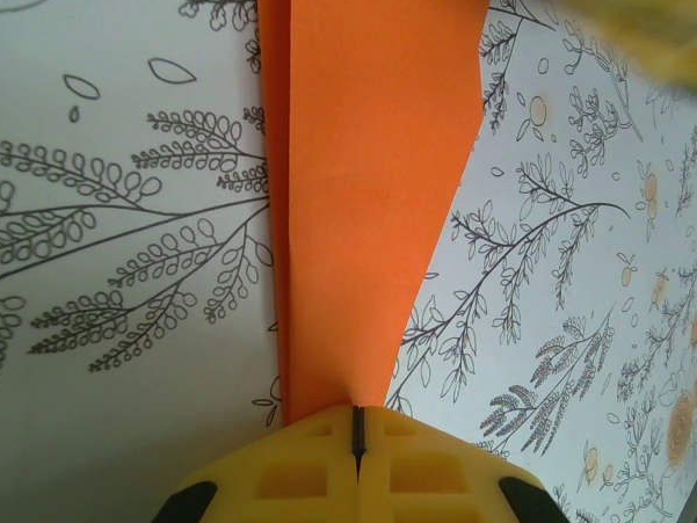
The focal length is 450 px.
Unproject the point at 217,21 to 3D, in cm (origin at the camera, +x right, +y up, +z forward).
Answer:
(-2.2, 4.0, 7.4)

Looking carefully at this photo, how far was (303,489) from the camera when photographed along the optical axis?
7.2cm

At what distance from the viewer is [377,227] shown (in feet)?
0.30

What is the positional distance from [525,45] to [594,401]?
0.13m

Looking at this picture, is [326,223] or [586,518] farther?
[586,518]

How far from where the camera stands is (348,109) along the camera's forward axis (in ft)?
0.28

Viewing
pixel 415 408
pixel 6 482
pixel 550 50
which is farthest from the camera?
pixel 550 50

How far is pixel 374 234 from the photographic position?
0.09 metres

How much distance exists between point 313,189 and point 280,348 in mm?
30

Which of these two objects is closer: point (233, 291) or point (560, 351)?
point (233, 291)

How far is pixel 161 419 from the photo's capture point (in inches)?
2.85

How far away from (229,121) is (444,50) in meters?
0.05

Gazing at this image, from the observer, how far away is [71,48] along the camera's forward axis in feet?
0.20

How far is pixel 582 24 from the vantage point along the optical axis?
14.8 cm

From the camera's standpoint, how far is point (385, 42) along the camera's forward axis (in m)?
0.09

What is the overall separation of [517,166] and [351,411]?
85 mm

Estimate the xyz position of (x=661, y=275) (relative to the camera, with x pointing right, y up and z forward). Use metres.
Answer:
(0.145, -0.006, 0.207)
